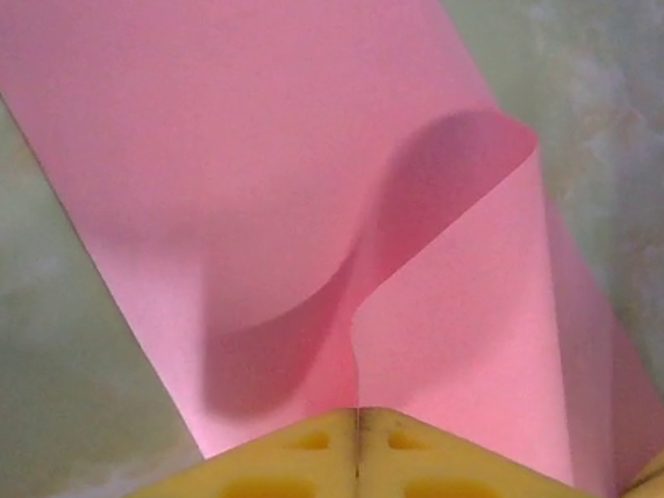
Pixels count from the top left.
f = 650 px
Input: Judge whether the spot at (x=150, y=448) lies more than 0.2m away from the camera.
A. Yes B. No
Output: B.
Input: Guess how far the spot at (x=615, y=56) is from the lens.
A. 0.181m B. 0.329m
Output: A.
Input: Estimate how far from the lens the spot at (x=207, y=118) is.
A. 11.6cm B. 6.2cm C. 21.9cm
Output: A.
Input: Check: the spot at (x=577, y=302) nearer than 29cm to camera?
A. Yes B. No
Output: A.
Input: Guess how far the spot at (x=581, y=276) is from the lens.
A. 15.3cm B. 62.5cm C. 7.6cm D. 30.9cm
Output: A.
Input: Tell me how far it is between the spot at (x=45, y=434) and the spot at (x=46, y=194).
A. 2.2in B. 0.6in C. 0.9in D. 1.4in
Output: D.
